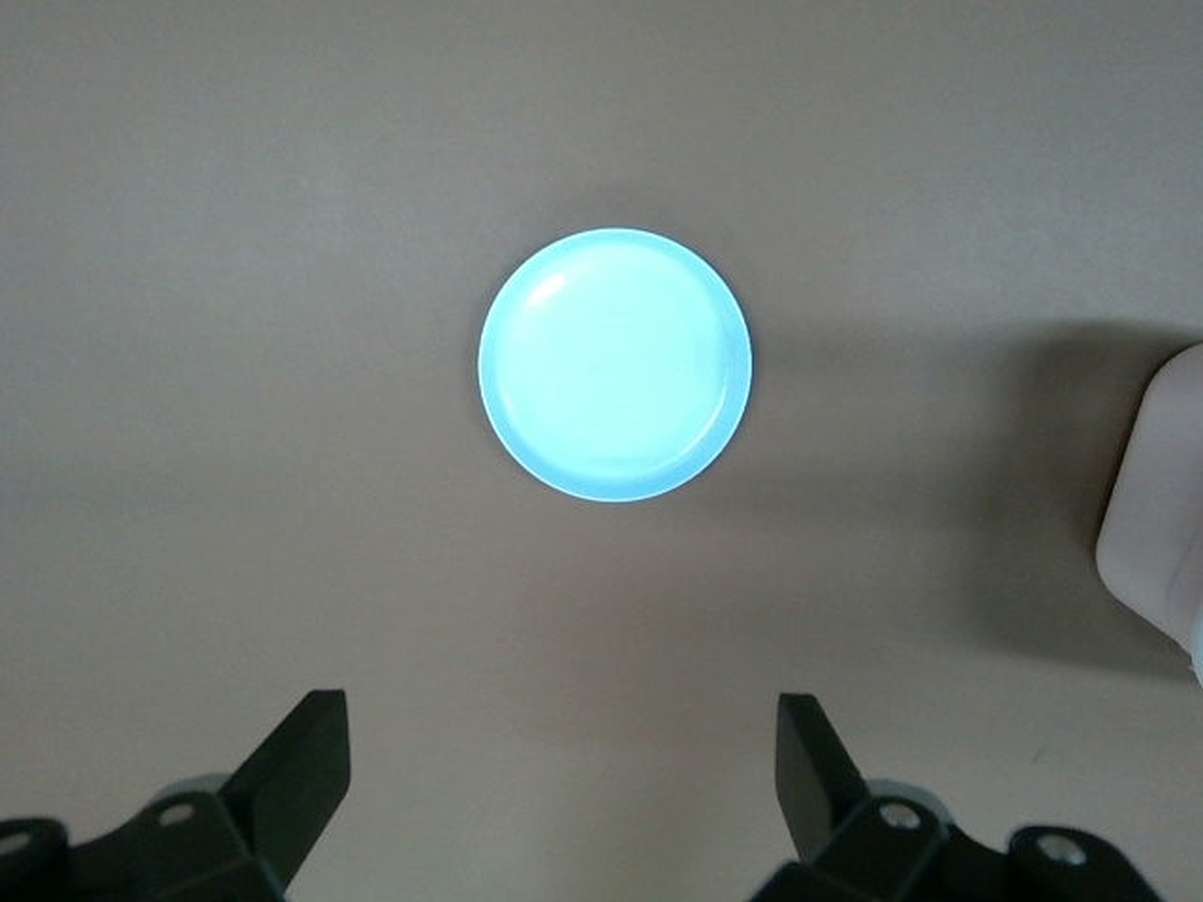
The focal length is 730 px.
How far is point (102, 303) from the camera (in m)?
0.51
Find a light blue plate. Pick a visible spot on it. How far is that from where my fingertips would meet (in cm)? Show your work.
Where the fingertips would meet: at (561, 734), depth ≈ 16.4 cm
Light blue plate: at (615, 348), depth ≈ 50.3 cm
Forward = object depth − fingertip depth = 50.3 − 16.4 = 33.9 cm
Right of the fingertips ≈ 1.6 cm
Down from the fingertips ≈ -13.8 cm
Total distance = √(forward² + right² + down²) = √(33.9² + 1.6² + (-13.8)²) = 36.6 cm
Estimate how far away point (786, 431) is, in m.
0.52
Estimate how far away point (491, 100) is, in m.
0.47
